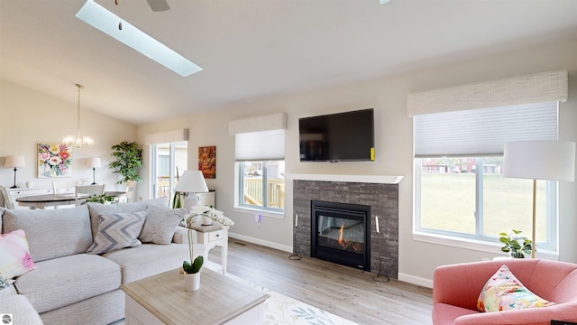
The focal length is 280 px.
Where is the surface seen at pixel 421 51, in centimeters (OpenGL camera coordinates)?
(134, 112, -278)

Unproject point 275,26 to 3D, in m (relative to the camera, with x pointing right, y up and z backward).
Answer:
(-0.13, 1.35, -2.73)

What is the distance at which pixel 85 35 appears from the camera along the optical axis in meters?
3.51

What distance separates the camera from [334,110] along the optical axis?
381cm

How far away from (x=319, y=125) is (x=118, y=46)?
2.87 meters

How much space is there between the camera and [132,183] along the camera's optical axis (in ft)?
19.4

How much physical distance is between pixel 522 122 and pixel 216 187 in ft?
15.2

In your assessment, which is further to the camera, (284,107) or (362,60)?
(284,107)

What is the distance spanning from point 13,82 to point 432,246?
824 cm

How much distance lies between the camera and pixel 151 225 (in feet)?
9.58

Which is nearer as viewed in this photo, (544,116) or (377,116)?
(544,116)

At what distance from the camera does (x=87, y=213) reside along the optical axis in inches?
109

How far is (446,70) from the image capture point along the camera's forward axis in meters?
2.98

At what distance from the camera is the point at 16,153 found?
19.1ft

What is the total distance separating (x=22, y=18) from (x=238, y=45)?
2689 mm

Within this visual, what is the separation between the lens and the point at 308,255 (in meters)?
4.00

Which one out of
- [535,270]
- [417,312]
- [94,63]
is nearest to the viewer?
[535,270]

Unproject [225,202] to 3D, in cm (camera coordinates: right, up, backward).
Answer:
(-118, -76, -519)

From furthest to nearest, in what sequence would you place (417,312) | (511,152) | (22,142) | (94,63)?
(22,142) > (94,63) > (417,312) > (511,152)

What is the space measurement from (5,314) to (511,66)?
4.20 meters

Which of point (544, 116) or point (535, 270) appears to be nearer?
point (535, 270)

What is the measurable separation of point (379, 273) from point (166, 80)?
4.17 m

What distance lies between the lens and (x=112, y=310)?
7.41ft
